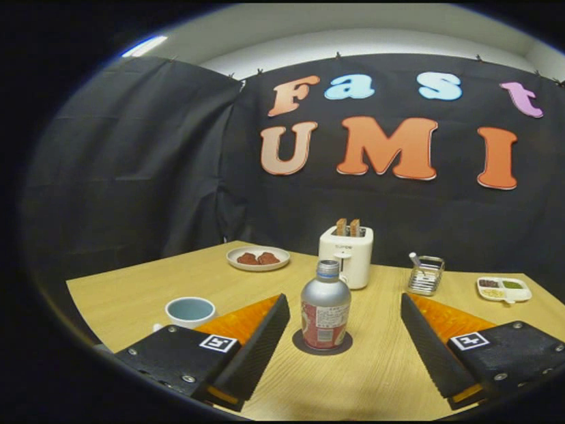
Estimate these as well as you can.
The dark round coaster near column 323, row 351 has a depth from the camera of 0.288 metres.
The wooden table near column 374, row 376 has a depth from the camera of 0.212 metres.
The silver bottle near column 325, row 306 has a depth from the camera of 0.254 metres.
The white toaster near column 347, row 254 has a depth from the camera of 0.504 metres.
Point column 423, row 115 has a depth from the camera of 0.604 metres.
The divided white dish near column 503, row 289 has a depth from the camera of 0.341 metres.
